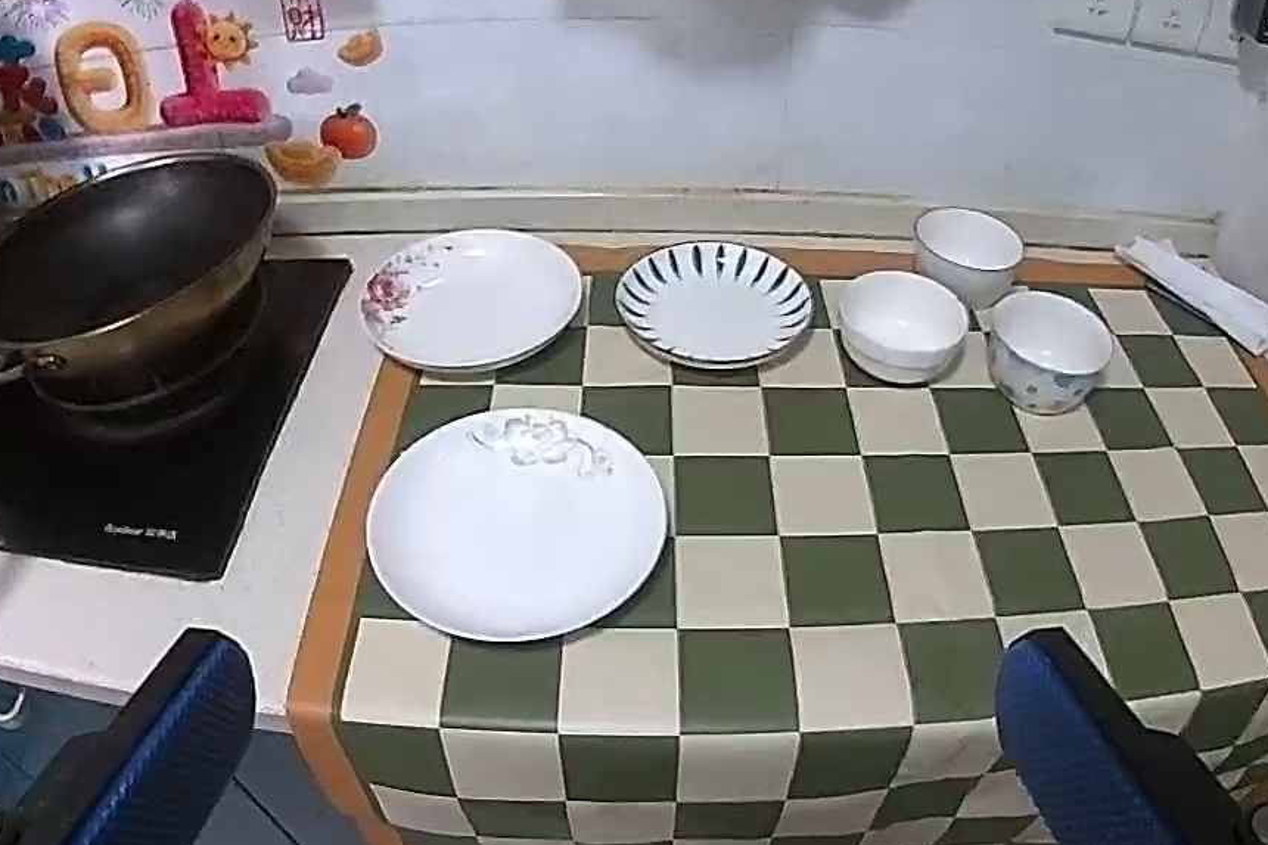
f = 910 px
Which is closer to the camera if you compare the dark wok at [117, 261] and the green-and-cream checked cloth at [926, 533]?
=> the green-and-cream checked cloth
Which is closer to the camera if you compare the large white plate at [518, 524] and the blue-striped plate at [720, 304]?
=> the large white plate
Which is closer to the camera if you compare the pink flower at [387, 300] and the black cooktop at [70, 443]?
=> the black cooktop
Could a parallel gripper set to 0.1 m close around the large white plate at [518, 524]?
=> no
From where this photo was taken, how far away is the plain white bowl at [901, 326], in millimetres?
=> around 767 mm
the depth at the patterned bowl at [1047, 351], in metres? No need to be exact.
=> around 0.73 m
